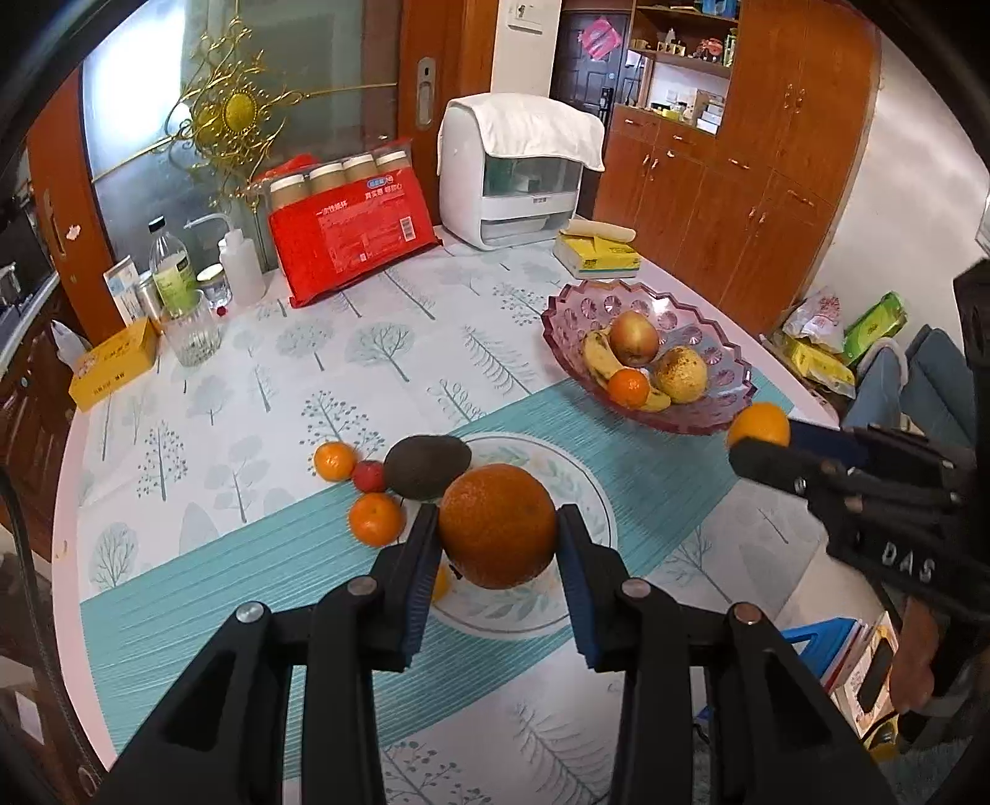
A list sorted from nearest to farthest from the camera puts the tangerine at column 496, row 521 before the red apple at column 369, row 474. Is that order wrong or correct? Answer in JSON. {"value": "correct"}
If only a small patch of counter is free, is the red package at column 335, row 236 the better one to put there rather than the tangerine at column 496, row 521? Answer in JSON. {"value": "no"}
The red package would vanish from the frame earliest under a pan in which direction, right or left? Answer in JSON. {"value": "right"}
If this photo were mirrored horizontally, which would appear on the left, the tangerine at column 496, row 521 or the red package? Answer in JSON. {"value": "the tangerine"}
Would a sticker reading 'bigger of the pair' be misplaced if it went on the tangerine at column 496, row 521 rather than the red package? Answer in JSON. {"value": "yes"}
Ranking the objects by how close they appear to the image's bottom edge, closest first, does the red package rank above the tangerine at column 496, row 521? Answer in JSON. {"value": "no"}
